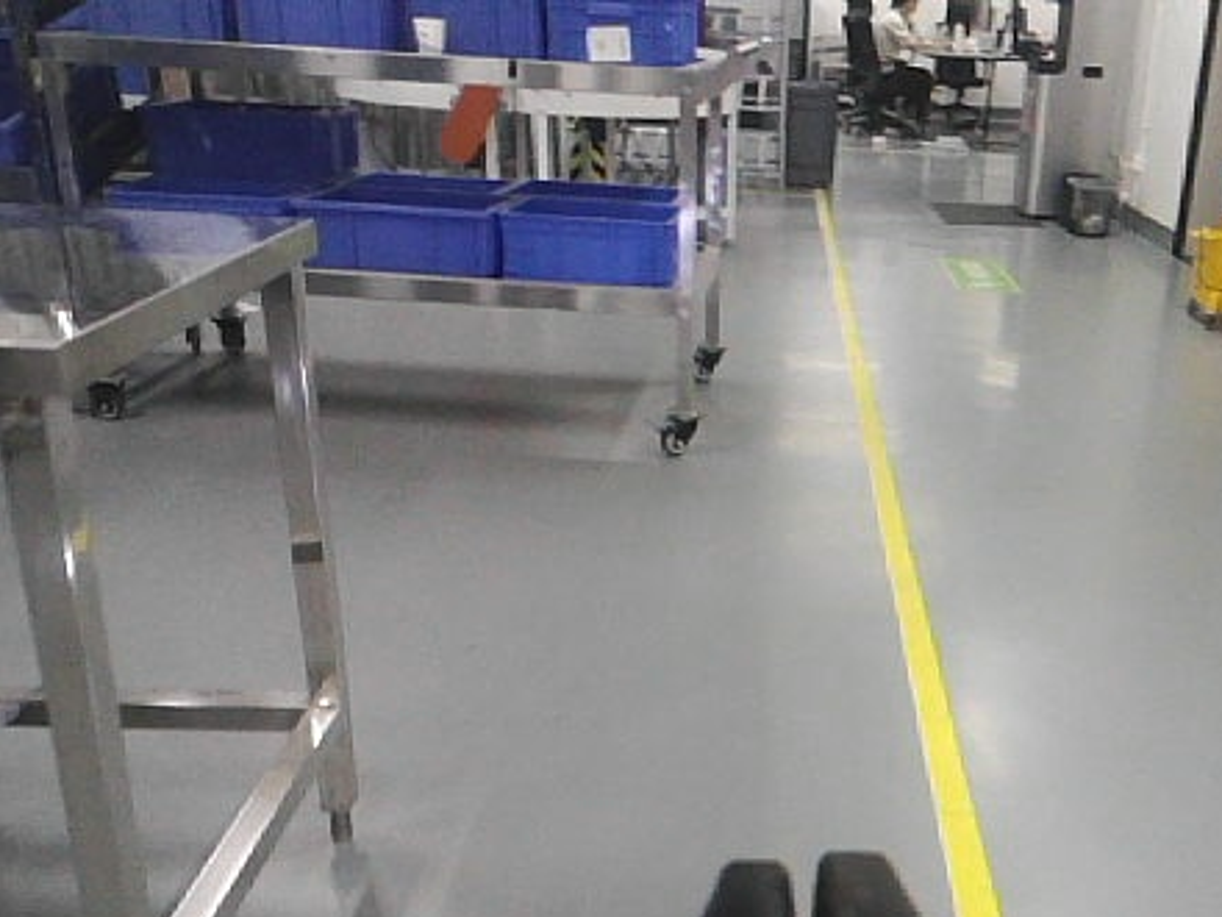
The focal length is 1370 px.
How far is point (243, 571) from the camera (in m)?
2.515
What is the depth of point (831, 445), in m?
3.378
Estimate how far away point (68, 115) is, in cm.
307.2
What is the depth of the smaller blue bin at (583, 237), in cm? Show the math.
True size: about 39.1 cm
Endpoints: (503, 234), (675, 242)
Apparent size = sqrt((675 - 503)^2 + (242 - 234)^2) = 172 px
Distance = focal length * true size / apparent size = 1370 * 39.1 / 172 = 311.4 cm
